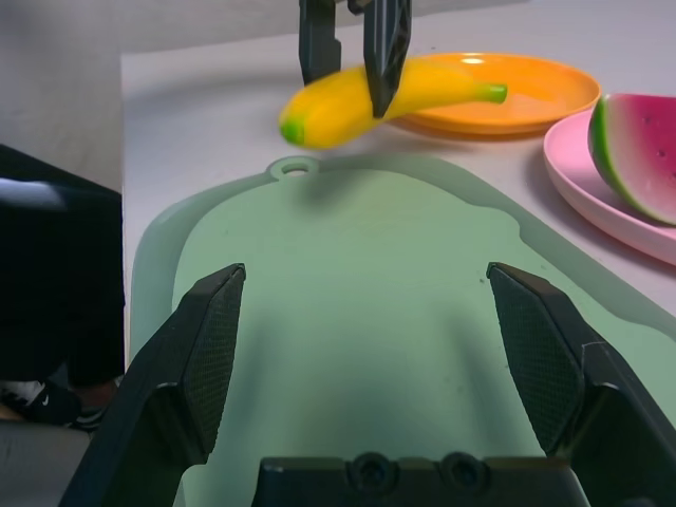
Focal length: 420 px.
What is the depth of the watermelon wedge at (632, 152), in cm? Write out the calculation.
Real span ≈ 5.8 cm
Edge pixels: (632, 94), (632, 205)
Span in pixels = 205 − 94 = 111 px
Distance from the camera = focal length × real span ÷ span in pixels = 420 × 5.8 ÷ 111 = 21.9 cm
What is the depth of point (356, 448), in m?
0.14
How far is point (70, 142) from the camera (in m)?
1.03
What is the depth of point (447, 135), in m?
0.33
